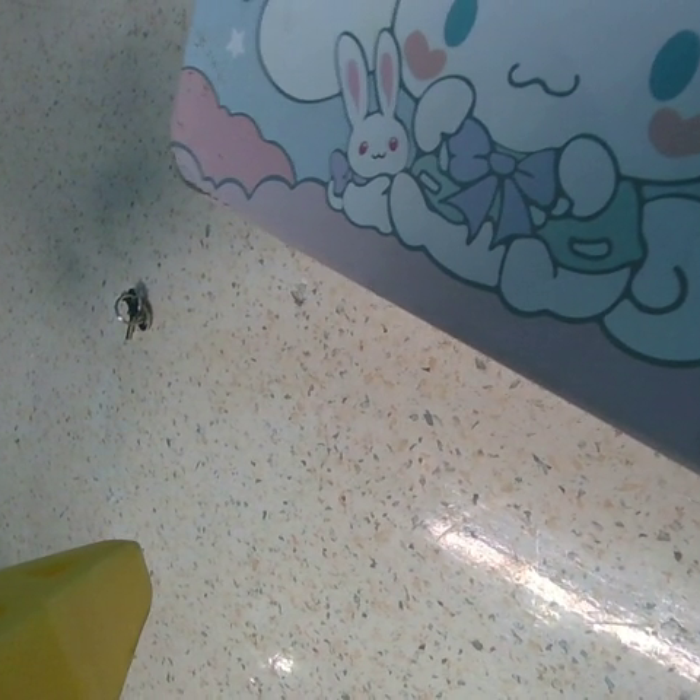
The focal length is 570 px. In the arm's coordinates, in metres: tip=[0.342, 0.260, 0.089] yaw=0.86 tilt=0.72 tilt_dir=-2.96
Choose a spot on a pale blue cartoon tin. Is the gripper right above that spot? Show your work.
Pale blue cartoon tin: at (565, 190)
Where the gripper would land: (588, 471)
Gap right in the image ≈ 0.022 m, ignoring height (the point only appears left of the landing spot because of the viewpoint)
Gap up in the image ≈ 0.059 m
Image right, in the arm's axes = (cos(yaw), sin(yaw)) = (cos(0.86), sin(0.86)) = (0.652, 0.758)
Image up, in the arm's axes = (-sin(yaw), cos(yaw)) = (-0.758, 0.652)
Move = gap right * image right + gap up * image up = 0.022 * (0.652, 0.758) + 0.059 * (-0.758, 0.652) = (-0.030, 0.055) m
Target = tip + move = (0.342, 0.260) + (-0.030, 0.055) = (0.312, 0.315) m
Distance to move = sqrt((-0.030)^2 + 0.055^2) = 0.063 m
Lined up (within 0.02 m)? 0.063 >= 0.02, so no
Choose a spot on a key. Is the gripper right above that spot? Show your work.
Key: at (131, 309)
Where the gripper would land: (588, 471)
Gap right in the image ≈ -0.229 m
Gap up in the image ≈ 0.053 m
Image right, in the arm's axes = (cos(yaw), sin(yaw)) = (cos(0.86), sin(0.86)) = (0.652, 0.758)
Image up, in the arm's axes = (-sin(yaw), cos(yaw)) = (-0.758, 0.652)
Move = gap right * image right + gap up * image up = -0.229 * (0.652, 0.758) + 0.053 * (-0.758, 0.652) = (-0.189, -0.139) m
Target = tip + move = (0.342, 0.260) + (-0.189, -0.139) = (0.153, 0.121) m
Distance to move = sqrt((-0.189)^2 + (-0.139)^2) = 0.235 m
Lined up (within 0.02 m)? 0.235 >= 0.02, so no
